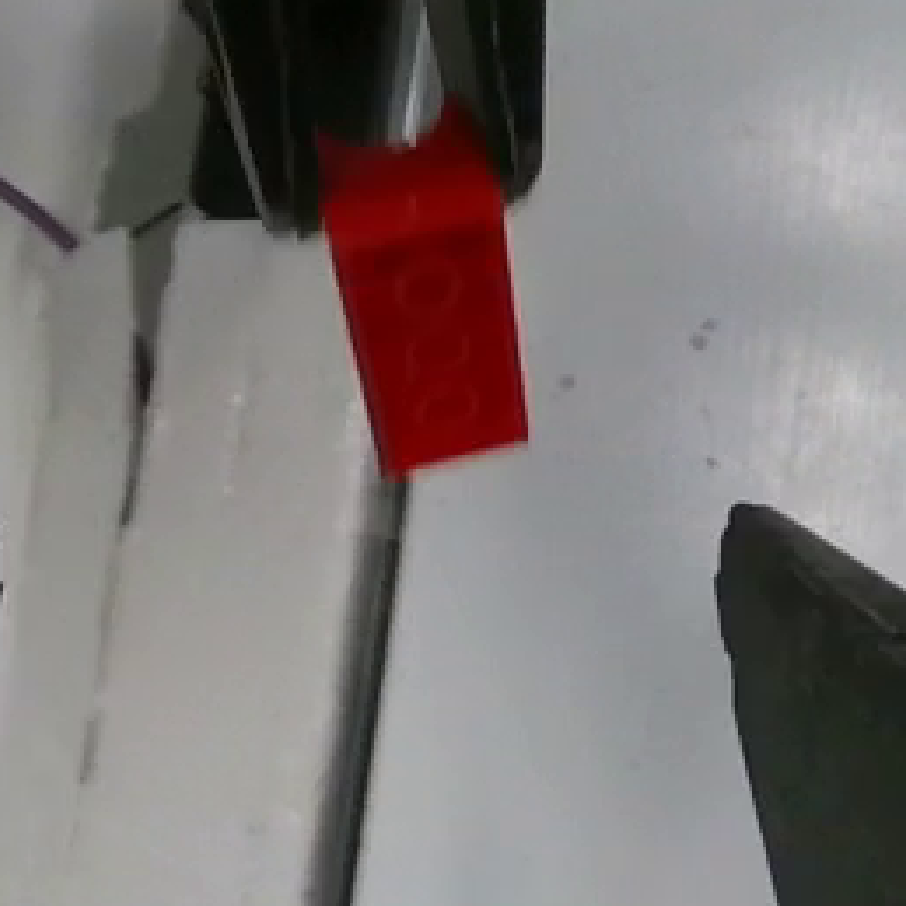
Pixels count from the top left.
How wide is the red lego, for grasping purposes? Roughly is fine.
Answer:
I'd put it at 15 mm.
What's the depth to the red lego? Roughly is fine.
Answer:
125 mm from the camera.
